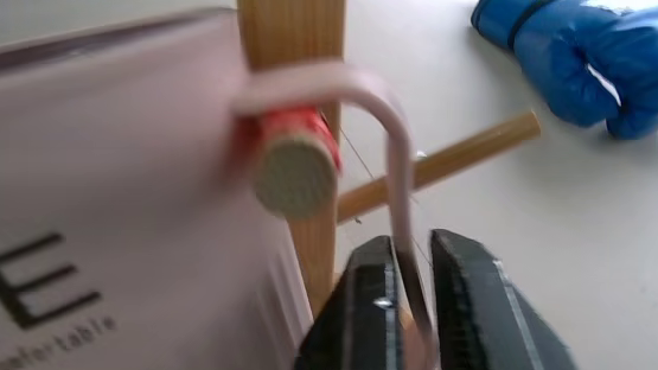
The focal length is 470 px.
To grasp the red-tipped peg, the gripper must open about 0.5 in.
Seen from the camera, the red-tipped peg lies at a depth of 2.8 in.
